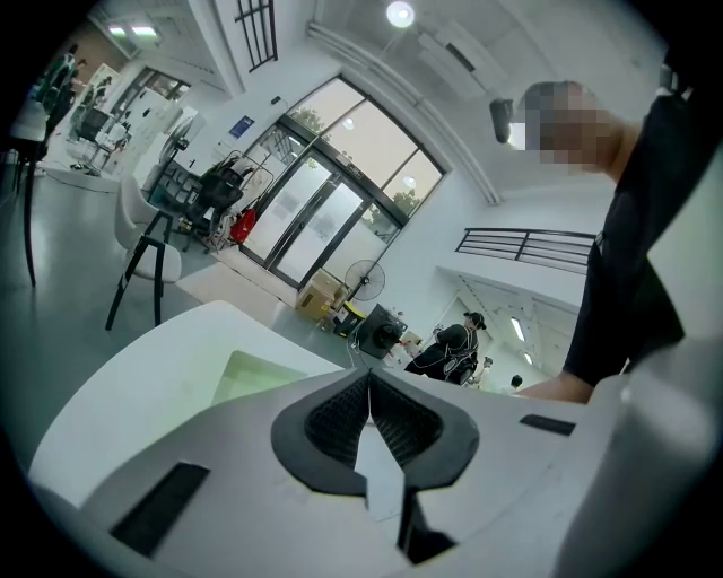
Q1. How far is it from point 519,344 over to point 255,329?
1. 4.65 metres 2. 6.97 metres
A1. 2. 6.97 metres

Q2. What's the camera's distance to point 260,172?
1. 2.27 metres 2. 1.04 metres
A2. 1. 2.27 metres

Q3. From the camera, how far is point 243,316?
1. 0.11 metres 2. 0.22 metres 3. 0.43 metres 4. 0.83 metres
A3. 3. 0.43 metres

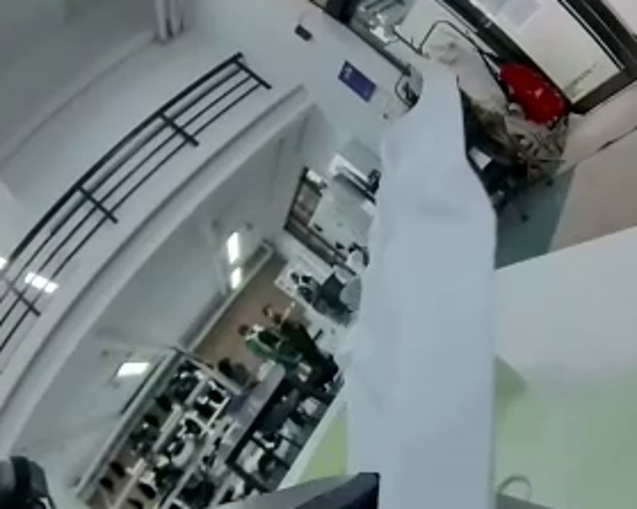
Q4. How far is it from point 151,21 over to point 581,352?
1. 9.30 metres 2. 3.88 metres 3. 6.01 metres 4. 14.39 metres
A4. 3. 6.01 metres

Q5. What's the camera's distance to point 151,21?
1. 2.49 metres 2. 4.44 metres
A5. 2. 4.44 metres

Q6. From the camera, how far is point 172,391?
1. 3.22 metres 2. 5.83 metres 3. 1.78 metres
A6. 1. 3.22 metres

